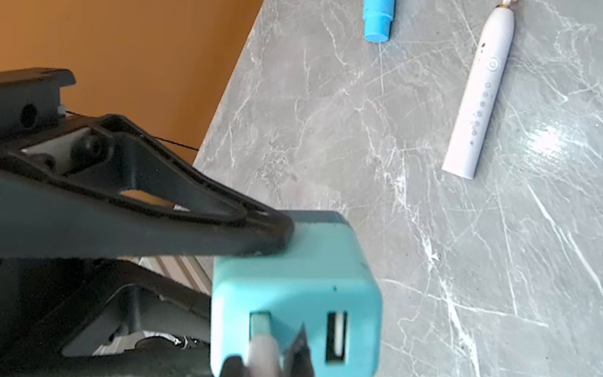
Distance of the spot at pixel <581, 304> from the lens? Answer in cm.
35.9
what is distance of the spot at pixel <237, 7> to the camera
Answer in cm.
71.6
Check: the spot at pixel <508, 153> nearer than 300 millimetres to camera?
nope
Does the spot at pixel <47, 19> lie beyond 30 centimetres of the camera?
yep
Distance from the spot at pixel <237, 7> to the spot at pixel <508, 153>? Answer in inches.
18.4
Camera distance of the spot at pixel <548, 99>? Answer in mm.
387
